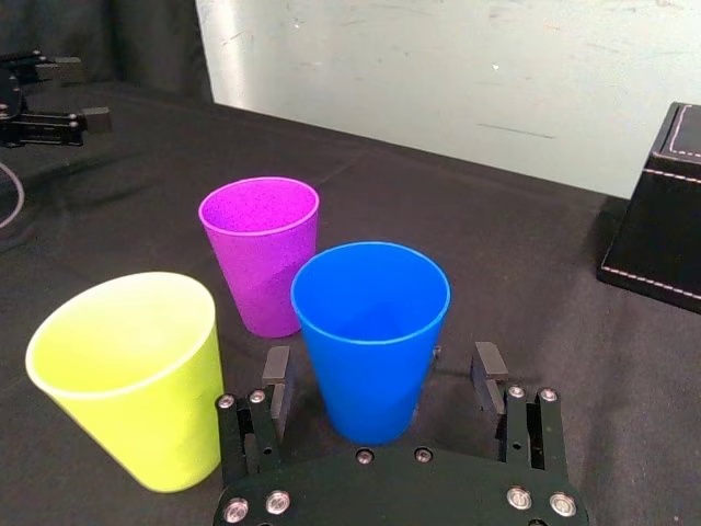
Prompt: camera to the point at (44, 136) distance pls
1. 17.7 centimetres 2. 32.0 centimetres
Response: 2.

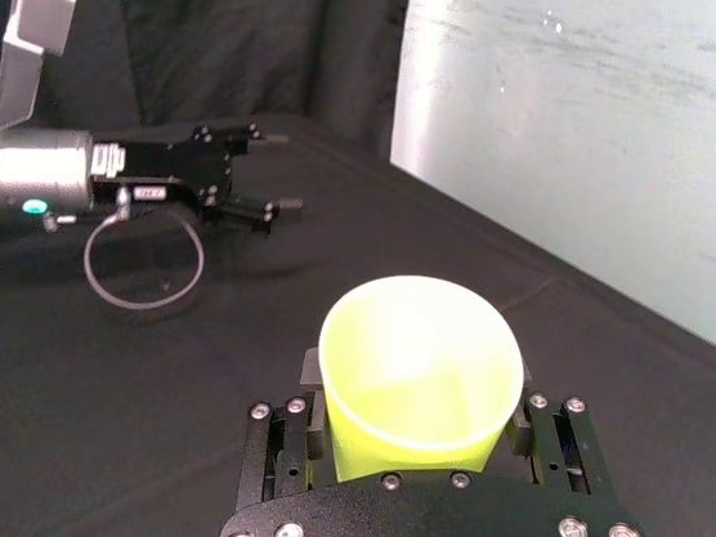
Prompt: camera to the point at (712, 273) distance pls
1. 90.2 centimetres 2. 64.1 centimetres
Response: 2.

